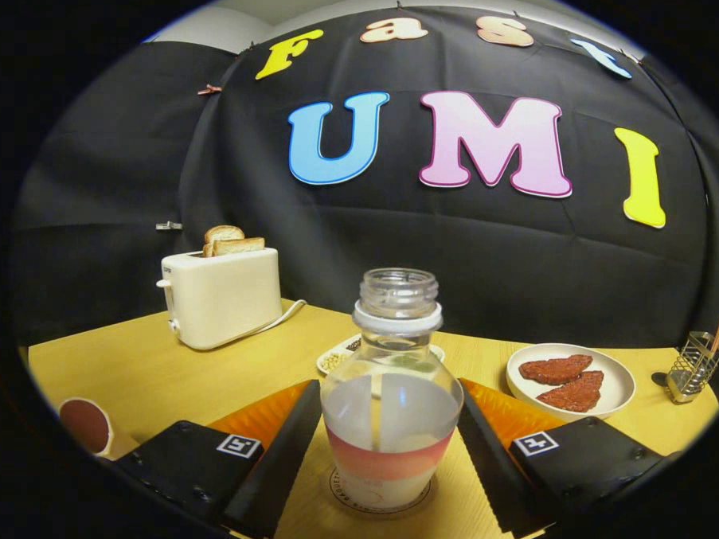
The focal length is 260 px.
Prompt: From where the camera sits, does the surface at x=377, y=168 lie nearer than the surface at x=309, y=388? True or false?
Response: False

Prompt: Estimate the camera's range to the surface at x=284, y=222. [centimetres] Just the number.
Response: 70.4

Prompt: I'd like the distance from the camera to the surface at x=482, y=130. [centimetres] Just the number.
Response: 44.9

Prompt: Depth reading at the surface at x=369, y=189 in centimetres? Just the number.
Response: 58.6

